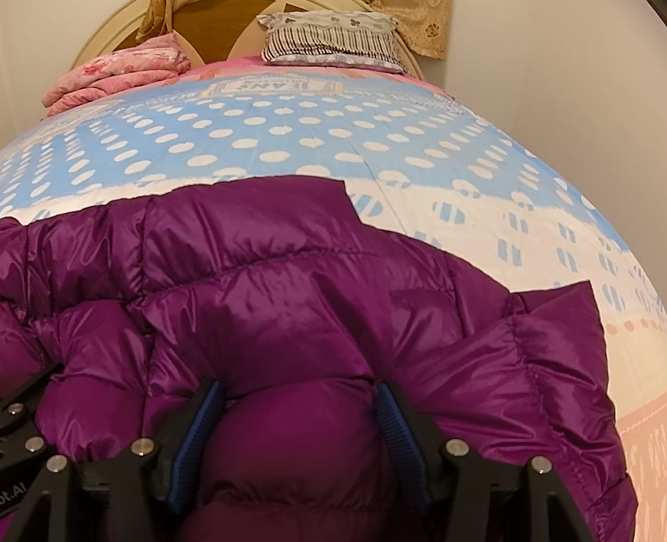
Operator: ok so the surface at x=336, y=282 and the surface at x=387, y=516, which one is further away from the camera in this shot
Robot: My answer is the surface at x=336, y=282.
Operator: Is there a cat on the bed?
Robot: No, there isn't.
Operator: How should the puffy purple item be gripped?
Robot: Gently, by a fold of fabric.
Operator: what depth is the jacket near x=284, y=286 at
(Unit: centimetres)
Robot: About 9.8 centimeters from the camera.
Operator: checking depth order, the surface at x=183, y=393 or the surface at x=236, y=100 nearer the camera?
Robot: The surface at x=183, y=393 is in front.
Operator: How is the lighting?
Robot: Warm indoor light, fairly bright.
